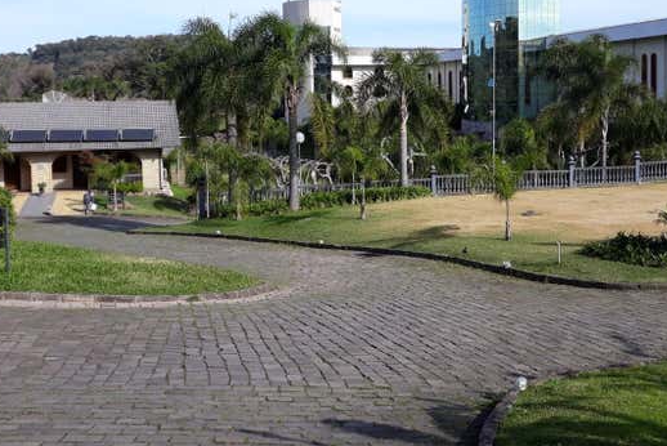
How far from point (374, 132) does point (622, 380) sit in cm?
2913

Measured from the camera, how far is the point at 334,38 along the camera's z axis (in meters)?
27.8

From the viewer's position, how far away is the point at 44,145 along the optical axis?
50.9 meters

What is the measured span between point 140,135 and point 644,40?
33.8 m

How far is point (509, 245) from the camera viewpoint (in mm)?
18198

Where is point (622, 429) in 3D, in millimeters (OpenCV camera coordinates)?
(2078, 1487, 6203)

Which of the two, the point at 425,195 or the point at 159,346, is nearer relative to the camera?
the point at 159,346

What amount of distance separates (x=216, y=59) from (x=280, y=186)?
6150mm

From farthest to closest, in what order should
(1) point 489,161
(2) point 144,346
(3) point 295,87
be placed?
(3) point 295,87
(1) point 489,161
(2) point 144,346

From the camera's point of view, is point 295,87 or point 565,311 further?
point 295,87

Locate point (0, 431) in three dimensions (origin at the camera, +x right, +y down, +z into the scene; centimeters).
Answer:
(-249, 156, 685)

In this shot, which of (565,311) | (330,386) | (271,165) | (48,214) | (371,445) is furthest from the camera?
(48,214)

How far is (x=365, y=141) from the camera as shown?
3926 centimetres

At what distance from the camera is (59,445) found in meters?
6.52

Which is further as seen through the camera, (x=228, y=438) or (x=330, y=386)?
(x=330, y=386)

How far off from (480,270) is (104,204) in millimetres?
30820

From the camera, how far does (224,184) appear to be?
106 feet

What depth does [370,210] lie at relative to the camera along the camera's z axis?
2574 centimetres

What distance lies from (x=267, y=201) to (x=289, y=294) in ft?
55.5

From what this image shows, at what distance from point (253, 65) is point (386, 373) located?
1970 cm

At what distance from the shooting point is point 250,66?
2733cm

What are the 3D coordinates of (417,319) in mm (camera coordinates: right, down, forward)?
(1140, 1292, 11780)

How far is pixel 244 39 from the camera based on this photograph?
27618mm
